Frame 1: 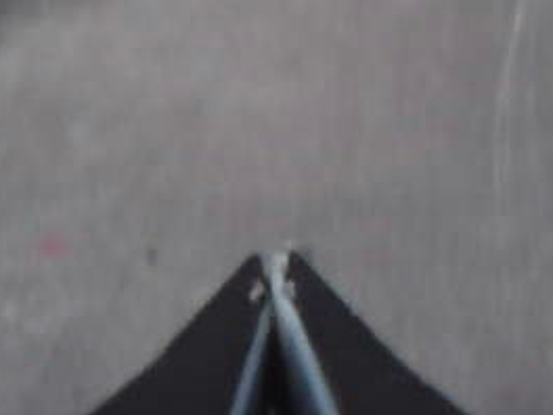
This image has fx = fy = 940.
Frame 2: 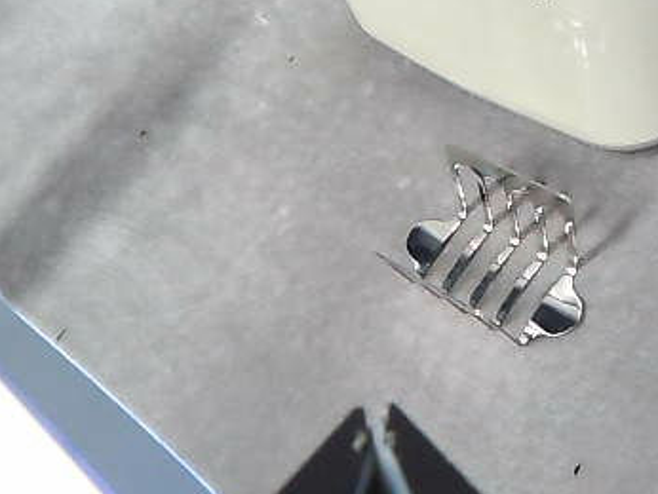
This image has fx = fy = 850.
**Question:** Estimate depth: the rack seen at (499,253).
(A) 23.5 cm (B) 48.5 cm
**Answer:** B

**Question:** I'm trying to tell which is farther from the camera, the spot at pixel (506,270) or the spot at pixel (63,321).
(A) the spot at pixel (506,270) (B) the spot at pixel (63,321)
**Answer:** B

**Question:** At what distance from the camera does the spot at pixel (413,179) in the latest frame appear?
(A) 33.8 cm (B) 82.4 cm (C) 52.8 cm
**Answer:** C

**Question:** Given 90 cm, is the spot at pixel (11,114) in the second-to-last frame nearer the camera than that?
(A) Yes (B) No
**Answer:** A

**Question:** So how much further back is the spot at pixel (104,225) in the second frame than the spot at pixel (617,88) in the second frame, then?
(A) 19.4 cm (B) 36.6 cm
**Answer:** A

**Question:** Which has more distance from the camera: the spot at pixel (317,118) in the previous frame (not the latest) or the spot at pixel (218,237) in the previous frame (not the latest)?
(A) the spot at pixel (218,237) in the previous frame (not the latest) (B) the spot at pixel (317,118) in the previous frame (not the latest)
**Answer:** B

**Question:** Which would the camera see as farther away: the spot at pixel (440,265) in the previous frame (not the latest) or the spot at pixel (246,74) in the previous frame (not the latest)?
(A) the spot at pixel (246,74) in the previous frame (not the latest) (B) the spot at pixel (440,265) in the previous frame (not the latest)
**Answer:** A

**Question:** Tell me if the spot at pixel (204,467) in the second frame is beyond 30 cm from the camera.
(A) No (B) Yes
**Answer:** B

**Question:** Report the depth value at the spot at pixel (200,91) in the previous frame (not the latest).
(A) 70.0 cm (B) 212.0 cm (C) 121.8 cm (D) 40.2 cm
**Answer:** D

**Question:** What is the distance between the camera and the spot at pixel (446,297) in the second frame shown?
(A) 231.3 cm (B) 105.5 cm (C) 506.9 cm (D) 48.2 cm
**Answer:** D

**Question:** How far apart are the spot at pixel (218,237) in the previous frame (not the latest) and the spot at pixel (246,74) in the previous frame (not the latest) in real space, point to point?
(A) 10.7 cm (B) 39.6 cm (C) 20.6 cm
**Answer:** A

